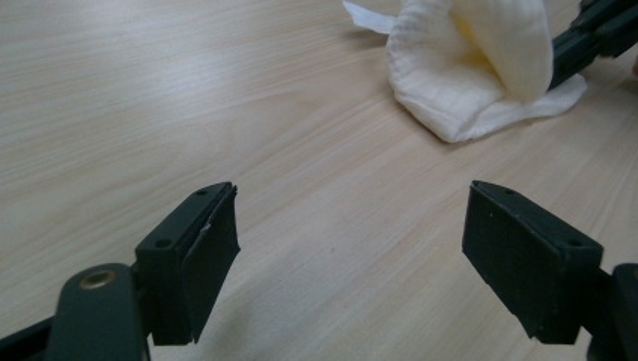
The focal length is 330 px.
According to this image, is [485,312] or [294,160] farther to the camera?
[294,160]

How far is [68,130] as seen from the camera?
6.52 inches

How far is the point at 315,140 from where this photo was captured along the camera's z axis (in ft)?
0.61

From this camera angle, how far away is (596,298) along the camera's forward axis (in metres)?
0.06

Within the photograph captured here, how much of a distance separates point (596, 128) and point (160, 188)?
0.29 metres

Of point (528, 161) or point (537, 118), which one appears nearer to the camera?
point (528, 161)

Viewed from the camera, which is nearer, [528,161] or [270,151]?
[270,151]

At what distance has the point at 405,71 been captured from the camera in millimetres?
213

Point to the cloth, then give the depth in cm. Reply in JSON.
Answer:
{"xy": [452, 91], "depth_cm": 21.2}

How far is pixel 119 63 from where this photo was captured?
20.2cm

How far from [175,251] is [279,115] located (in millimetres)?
140

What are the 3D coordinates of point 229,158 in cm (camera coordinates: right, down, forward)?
(-4.7, -1.1, 17.0)

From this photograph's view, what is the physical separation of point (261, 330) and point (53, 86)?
17.9 cm

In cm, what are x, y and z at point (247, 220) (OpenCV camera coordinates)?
(-3.3, 1.8, 15.0)

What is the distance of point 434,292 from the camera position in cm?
14.2

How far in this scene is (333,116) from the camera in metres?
0.20

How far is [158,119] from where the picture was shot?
17.8 centimetres

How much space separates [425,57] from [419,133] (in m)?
0.05
